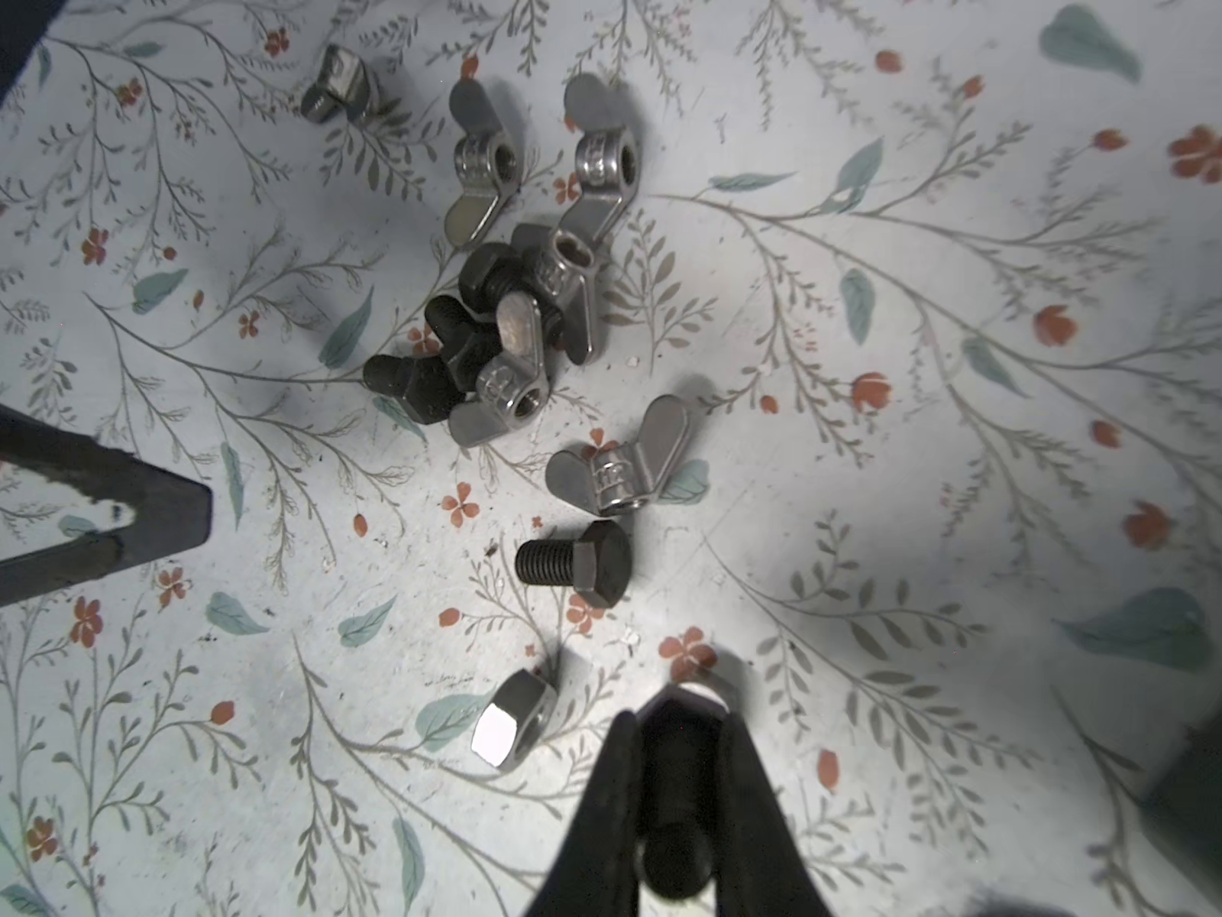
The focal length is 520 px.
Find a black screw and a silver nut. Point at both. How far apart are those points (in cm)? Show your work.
Black screw: at (587, 565), depth ≈ 14.6 cm
Silver nut: at (516, 714), depth ≈ 14.5 cm
Difference in the image plane ≈ 4.4 cm
Depth difference = 14.6 - 14.5 = 0.1 cm
Straight-line distance = sqrt(difference in the image plane^2 + depth difference^2) = sqrt(4.4^2 + 0.1^2) = 4.4 cm
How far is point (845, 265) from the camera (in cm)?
16.4
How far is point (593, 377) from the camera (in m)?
0.178
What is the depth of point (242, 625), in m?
0.196
